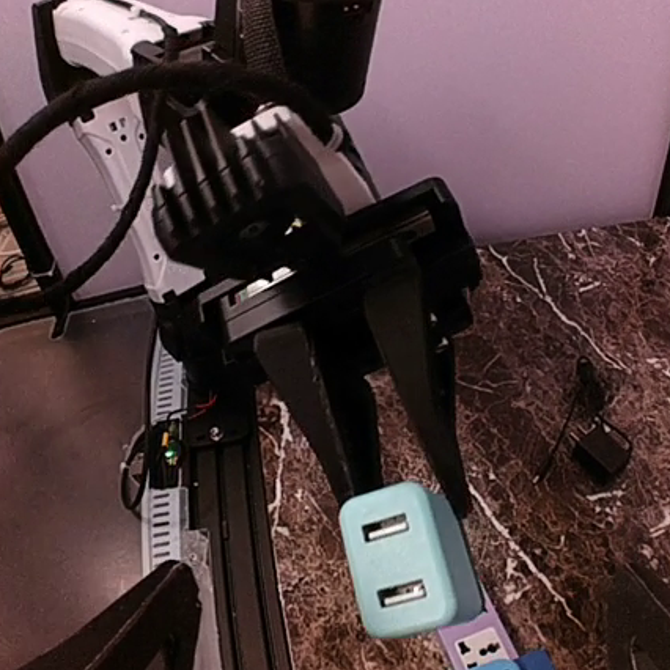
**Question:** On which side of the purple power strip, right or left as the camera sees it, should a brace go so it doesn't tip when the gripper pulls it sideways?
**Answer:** Left.

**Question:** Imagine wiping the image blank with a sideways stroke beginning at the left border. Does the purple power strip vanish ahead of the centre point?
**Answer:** No.

